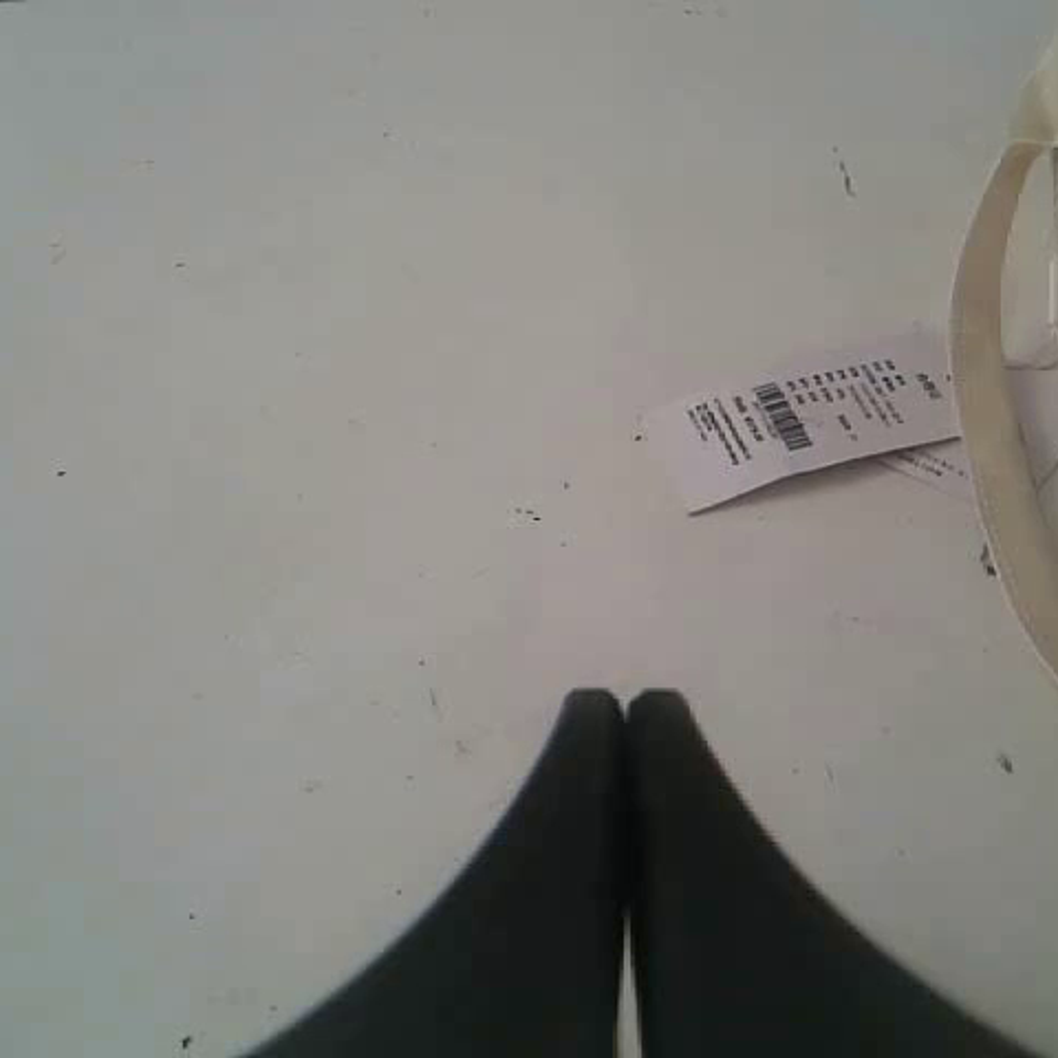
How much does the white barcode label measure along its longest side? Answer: 10.1 centimetres
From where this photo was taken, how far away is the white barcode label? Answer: 35.2 centimetres
